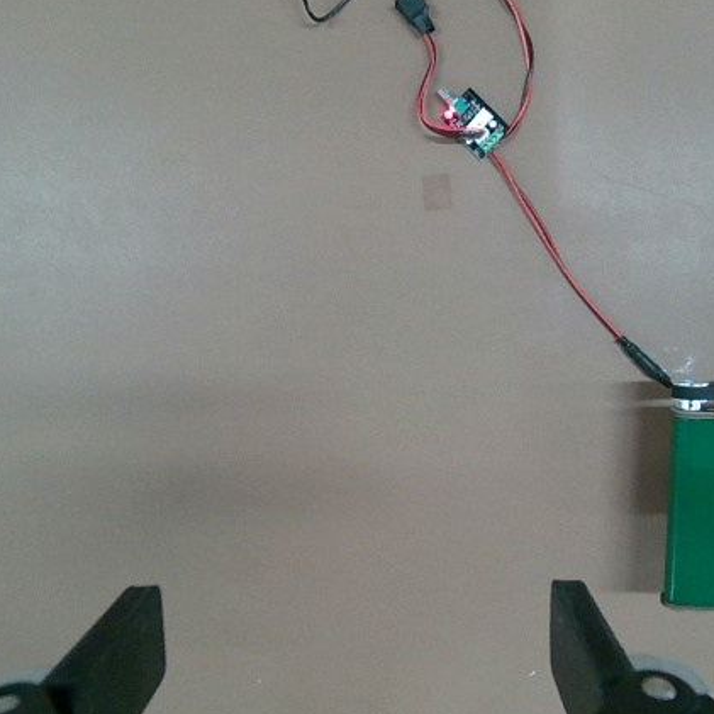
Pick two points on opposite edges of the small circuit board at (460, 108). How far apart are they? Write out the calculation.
True size: about 6.5 cm
Endpoints: (441, 89), (496, 144)
Apparent size = sqrt((496 - 441)^2 + (144 - 89)^2) = 78 px
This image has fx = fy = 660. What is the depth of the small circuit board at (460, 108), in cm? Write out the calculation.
Distance = focal length * true size / apparent size = 660 * 6.5 / 78 = 55.0 cm
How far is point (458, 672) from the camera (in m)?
0.595
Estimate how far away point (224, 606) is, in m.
0.597
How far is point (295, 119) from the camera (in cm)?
55.4
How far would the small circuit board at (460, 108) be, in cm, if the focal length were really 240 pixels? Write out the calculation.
Distance = focal length * true size / apparent size = 240 * 6.5 / 78 = 20.0 cm
